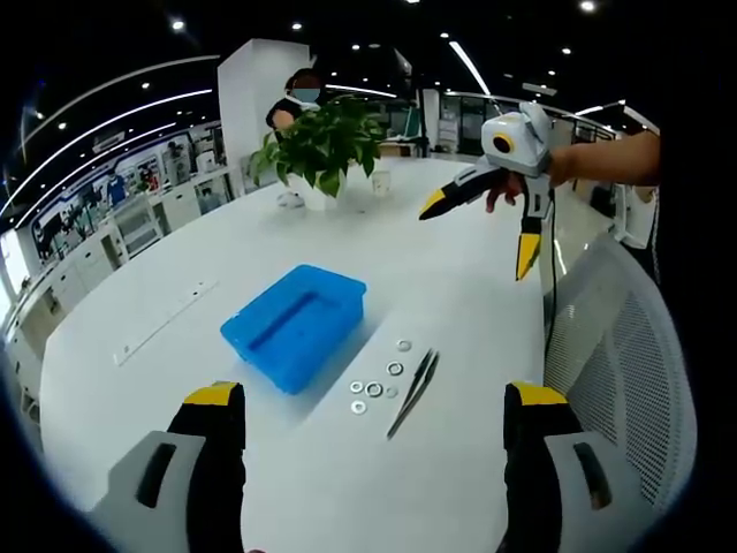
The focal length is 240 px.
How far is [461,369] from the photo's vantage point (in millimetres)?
259

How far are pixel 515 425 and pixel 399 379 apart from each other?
7.75 inches

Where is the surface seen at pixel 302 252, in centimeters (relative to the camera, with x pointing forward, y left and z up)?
(49.9, 15.0, 5.5)

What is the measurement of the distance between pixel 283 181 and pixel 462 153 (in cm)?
610.7

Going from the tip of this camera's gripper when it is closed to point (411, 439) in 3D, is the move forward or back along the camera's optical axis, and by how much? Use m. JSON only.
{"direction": "forward", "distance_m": 0.081}

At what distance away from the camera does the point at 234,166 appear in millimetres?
2510

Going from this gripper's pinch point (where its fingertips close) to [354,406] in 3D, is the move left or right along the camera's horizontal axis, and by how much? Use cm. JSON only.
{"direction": "left", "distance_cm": 2.4}

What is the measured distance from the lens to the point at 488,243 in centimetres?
50.3

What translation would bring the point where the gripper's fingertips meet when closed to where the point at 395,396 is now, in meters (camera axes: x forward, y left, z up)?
(0.122, -0.020, -0.068)

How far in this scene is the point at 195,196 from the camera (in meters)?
1.96

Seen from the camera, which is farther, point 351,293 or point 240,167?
point 240,167

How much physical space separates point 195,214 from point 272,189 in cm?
174.9

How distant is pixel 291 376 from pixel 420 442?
144mm

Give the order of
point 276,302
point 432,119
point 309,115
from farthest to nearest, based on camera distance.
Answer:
1. point 432,119
2. point 309,115
3. point 276,302

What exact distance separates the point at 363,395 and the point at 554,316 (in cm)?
32.1

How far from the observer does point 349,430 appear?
0.680 feet

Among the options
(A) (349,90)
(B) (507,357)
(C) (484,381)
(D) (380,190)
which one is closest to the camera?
(C) (484,381)

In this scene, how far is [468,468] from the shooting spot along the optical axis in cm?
16.3

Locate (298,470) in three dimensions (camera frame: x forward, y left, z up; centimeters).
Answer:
(16.8, 7.0, -18.0)

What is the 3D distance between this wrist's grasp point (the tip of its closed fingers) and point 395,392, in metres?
0.14

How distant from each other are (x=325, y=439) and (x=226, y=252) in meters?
0.51

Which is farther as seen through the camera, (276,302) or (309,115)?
(309,115)

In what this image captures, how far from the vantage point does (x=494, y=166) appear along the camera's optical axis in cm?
25.5

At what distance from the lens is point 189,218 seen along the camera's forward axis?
1.97 meters

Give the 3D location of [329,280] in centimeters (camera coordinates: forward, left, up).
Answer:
(34.2, 6.1, -0.3)

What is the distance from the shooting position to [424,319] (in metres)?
0.33

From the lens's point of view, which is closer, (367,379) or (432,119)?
(367,379)
